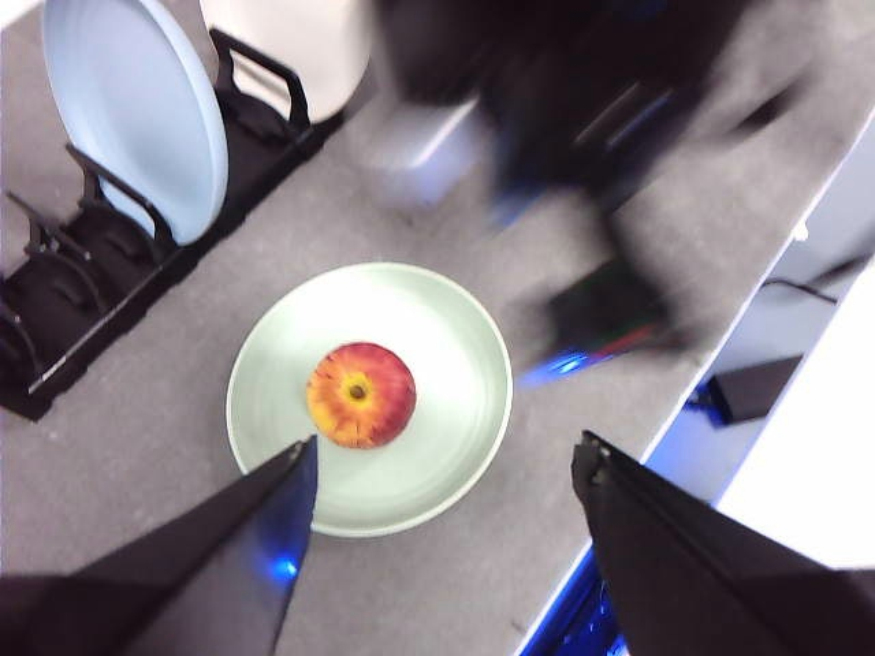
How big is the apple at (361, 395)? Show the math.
Physical size ≈ 6.8 cm
Opposite edges: (313, 372), (408, 419)
Size in pixels = √((408 − 313)² + (419 − 372)²) = 106 px
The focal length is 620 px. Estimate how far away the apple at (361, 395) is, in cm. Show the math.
Depth = focal length × physical size / size in pixels = 620 × 6.8 / 106 = 39.8 cm
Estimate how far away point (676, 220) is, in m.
0.500
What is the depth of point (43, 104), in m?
0.625
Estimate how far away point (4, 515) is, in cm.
44.2
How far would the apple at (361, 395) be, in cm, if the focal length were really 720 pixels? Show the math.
Depth = focal length × physical size / size in pixels = 720 × 6.8 / 106 = 46.2 cm
